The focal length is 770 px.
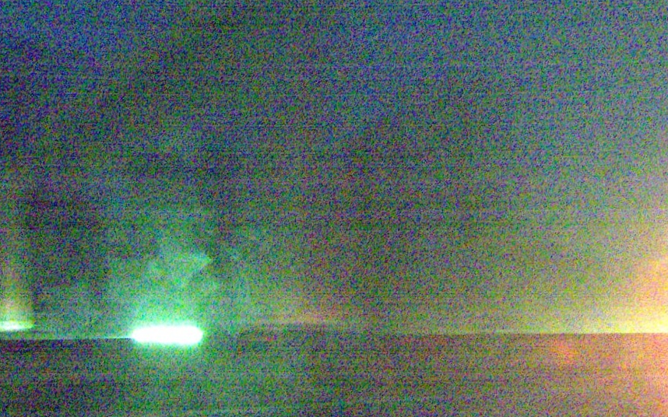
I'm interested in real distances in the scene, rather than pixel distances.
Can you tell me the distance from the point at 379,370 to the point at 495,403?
8.42ft

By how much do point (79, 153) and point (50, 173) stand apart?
3.71 meters

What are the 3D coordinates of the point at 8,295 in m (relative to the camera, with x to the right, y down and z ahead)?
(-15.87, 4.03, 36.45)

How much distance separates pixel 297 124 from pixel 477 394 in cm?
537

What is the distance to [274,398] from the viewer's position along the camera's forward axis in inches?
408

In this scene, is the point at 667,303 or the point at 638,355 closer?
the point at 667,303

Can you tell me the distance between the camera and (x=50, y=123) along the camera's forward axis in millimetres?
26901

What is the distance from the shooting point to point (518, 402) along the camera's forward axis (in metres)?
10.2

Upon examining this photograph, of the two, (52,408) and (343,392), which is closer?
(52,408)

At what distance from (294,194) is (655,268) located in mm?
6404

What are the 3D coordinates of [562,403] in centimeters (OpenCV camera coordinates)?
(317, 261, 1062)

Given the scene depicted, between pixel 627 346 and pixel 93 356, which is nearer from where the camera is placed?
pixel 93 356

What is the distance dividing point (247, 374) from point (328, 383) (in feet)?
4.29

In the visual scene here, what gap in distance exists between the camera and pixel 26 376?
9.28 metres

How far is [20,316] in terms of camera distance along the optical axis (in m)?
37.6

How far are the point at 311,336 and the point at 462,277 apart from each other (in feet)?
189

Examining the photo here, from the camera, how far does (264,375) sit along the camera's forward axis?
1109 cm

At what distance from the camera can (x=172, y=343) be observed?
10.6m

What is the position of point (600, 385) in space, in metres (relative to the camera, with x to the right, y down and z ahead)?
(4.42, 2.83, 12.76)

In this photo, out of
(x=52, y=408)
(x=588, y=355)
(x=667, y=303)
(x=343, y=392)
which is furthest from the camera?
(x=588, y=355)

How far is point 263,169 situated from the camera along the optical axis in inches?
518

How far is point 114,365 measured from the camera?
9961 mm

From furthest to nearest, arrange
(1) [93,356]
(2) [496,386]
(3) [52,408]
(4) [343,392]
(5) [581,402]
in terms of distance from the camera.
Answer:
(2) [496,386]
(4) [343,392]
(5) [581,402]
(1) [93,356]
(3) [52,408]
